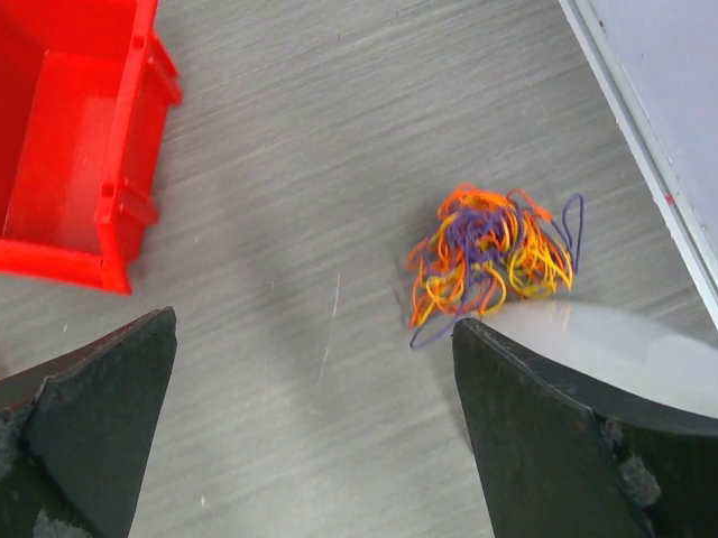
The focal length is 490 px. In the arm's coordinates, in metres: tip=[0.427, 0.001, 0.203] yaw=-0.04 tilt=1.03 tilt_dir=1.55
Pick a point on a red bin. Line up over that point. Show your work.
Red bin: at (52, 92)
Where the gripper would land: (326, 335)
Gap right in the image ≈ -0.202 m
Gap up in the image ≈ 0.176 m
Image right, in the arm's axes = (cos(yaw), sin(yaw)) = (cos(-0.04), sin(-0.04)) = (0.999, -0.040)
Image up, in the arm's axes = (-sin(yaw), cos(yaw)) = (0.040, 0.999)
Move = gap right × image right + gap up × image up = -0.202 × (0.999, -0.040) + 0.176 × (0.040, 0.999) = (-0.195, 0.184) m
Target = tip + move = (0.427, 0.001) + (-0.195, 0.184) = (0.232, 0.185) m
Distance to move = √((-0.195)² + 0.184²) = 0.268 m
Lined up before moving (within 0.02 m)? 0.268 ≥ 0.02, so no
